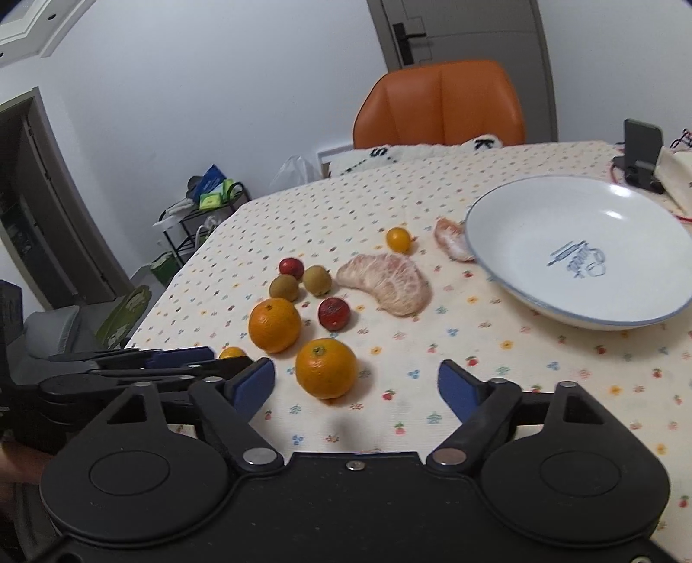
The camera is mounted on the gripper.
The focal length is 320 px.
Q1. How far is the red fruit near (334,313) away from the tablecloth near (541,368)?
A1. I get 15.0 cm.

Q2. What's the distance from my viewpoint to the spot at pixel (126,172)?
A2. Looks like 184.0 cm.

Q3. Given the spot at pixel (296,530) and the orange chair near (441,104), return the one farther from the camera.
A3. the orange chair near (441,104)

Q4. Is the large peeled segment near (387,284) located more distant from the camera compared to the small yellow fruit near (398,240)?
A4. no

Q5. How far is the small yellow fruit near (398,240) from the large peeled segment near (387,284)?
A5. About 6.2 cm, straight-line.

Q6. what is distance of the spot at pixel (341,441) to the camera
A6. The depth is 17.2 cm.

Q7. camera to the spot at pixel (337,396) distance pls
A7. The depth is 19.0 cm.

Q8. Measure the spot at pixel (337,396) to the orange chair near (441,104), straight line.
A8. Roughly 81.5 cm.

